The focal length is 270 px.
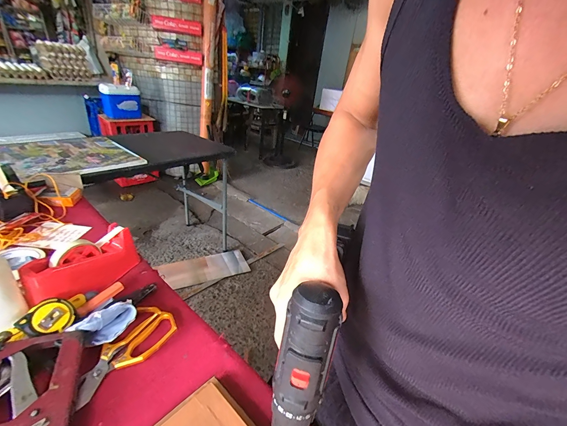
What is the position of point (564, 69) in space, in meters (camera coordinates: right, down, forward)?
(0.117, -0.060, 0.111)

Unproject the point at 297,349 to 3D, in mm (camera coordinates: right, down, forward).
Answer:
(12, 120, 232)

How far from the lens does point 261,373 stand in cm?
119.4

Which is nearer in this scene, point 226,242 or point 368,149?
point 368,149

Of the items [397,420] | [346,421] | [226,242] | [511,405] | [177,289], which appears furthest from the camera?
[226,242]

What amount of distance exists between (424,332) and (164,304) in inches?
19.81

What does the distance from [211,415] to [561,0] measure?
19.69 inches

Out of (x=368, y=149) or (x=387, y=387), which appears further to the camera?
(x=368, y=149)

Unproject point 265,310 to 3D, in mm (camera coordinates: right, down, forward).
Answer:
(-103, 560, 1523)

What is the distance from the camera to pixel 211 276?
168.7 centimetres

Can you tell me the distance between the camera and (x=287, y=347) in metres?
0.24

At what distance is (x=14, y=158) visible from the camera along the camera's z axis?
1075 mm

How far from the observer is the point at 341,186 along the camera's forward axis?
33.1cm

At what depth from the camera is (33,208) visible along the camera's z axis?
78.8 centimetres

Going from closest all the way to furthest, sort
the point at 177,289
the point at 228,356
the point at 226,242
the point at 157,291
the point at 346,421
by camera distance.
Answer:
1. the point at 346,421
2. the point at 228,356
3. the point at 157,291
4. the point at 177,289
5. the point at 226,242

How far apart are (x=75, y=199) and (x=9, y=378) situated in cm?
63.5

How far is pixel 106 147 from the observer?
1324 millimetres

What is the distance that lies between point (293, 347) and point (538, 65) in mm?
242

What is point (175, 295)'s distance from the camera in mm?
587

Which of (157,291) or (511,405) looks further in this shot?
(157,291)

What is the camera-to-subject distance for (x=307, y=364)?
0.23 m

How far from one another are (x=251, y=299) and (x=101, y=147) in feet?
3.74

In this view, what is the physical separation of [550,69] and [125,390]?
22.56 inches
